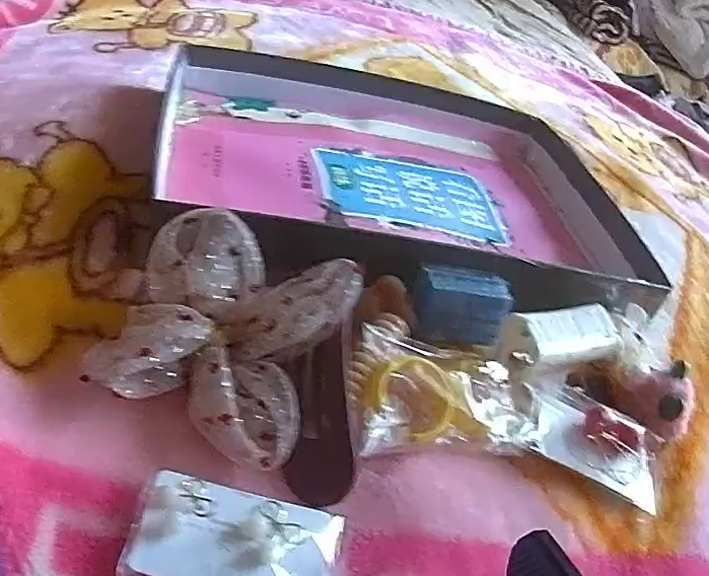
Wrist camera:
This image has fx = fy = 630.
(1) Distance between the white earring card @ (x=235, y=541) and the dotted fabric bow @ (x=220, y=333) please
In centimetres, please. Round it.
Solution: Roughly 8 centimetres.
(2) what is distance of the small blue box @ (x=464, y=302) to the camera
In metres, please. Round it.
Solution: Roughly 0.29 metres.
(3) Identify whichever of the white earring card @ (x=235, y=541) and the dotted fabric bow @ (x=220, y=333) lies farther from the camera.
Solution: The dotted fabric bow.
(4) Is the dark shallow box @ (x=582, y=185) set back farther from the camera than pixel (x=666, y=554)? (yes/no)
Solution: Yes.
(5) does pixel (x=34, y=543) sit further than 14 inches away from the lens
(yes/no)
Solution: No.
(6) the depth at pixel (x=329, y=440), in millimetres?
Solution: Roughly 229 millimetres.
